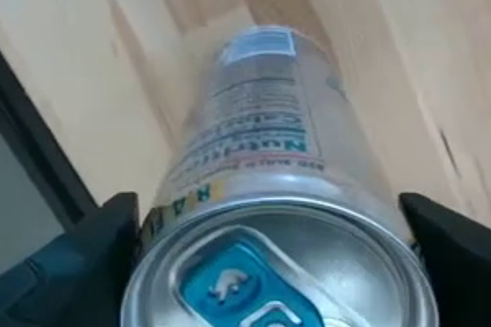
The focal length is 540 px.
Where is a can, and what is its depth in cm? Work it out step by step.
Location: (279, 309)
Edge pixels: (145, 226), (409, 228)
Size in pixels = √((409 − 145)² + (228 − 226)²) = 264 px
Real size ≈ 4.1 cm
Distance = focal length × real size ÷ size in pixels = 540 × 4.1 ÷ 264 = 8.4 cm
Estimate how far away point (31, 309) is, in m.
0.06
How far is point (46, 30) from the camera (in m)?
0.22
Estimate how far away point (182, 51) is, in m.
0.21
